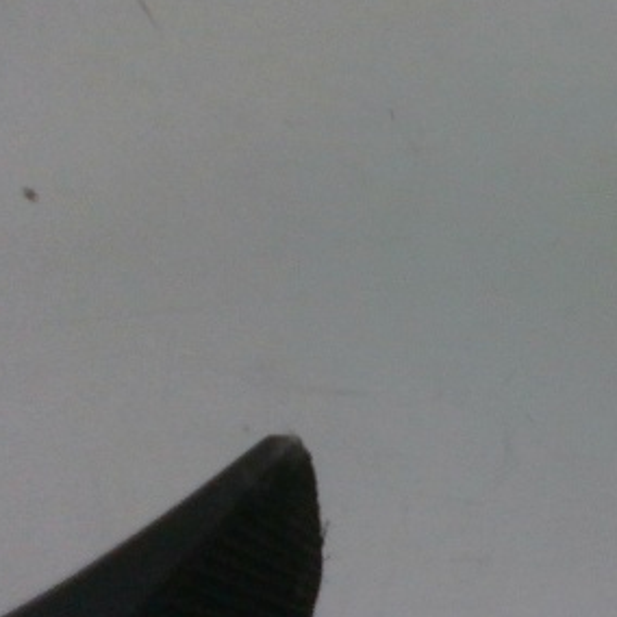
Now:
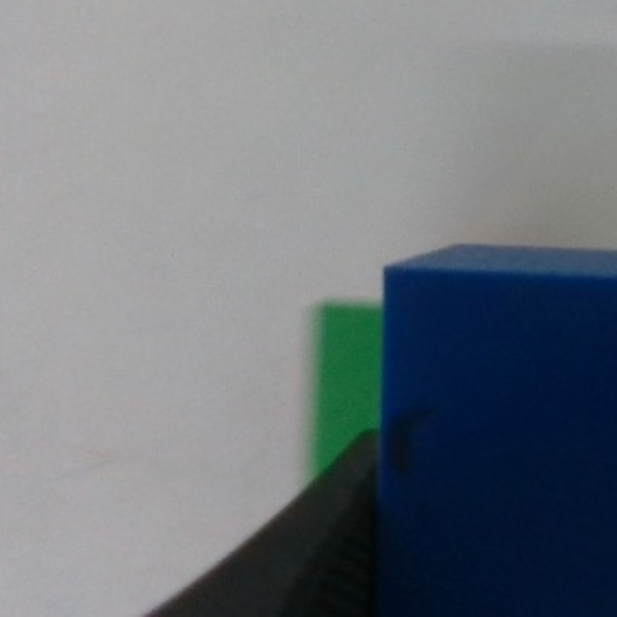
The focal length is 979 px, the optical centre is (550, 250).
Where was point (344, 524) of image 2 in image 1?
on the gripper
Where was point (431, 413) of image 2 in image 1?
moved
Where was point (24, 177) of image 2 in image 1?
out of view
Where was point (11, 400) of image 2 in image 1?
out of view
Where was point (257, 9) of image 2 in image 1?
out of view
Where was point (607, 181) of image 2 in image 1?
out of view
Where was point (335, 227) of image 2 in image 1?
out of view
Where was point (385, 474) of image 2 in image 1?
on the gripper
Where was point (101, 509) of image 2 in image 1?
out of view
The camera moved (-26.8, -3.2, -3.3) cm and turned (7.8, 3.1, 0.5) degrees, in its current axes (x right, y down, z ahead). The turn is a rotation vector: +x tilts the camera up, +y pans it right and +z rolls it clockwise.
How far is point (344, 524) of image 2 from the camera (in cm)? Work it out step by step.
Match in image 1: it moves with the camera, so can't triangulate
Depth by eye ≈ 9.2 cm
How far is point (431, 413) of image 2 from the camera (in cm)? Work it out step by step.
Match in image 1: it moved, so can't triangulate
Depth by eye ≈ 10.2 cm
